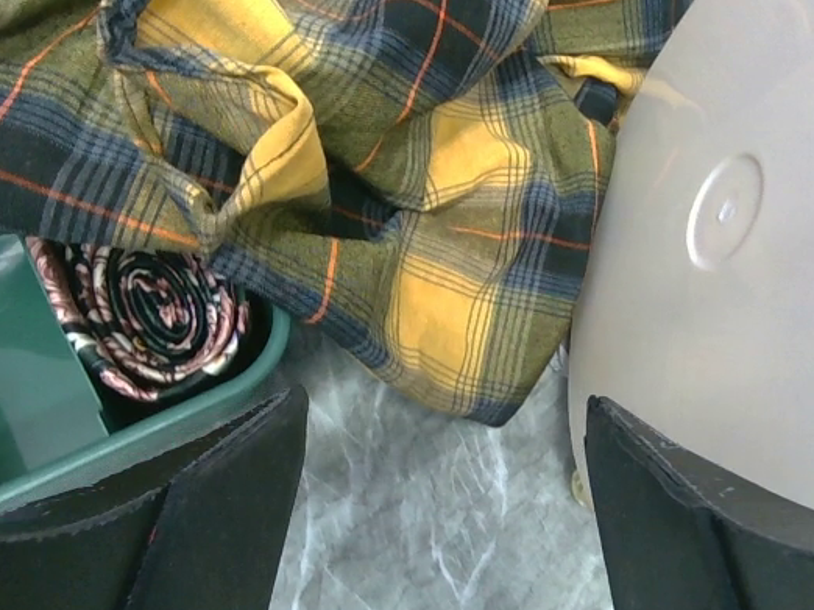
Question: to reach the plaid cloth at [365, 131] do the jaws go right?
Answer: nope

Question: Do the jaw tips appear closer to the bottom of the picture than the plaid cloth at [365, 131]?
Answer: Yep.

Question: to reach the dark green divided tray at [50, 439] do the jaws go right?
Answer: nope

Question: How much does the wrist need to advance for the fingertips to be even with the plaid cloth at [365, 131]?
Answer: Around 103 millimeters forward.

